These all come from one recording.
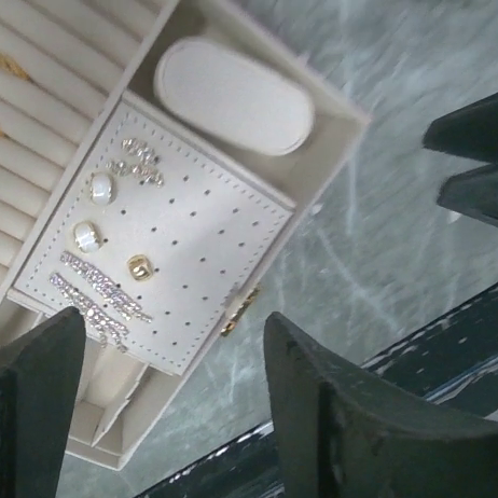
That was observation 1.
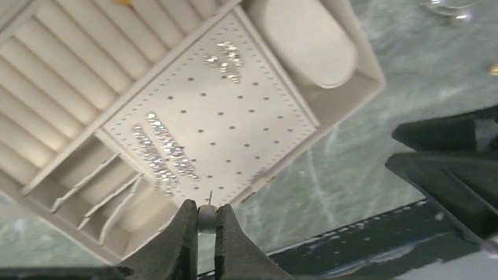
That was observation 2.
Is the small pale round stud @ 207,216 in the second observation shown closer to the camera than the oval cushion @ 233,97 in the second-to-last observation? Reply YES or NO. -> YES
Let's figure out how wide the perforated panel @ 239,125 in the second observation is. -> 11.0 centimeters
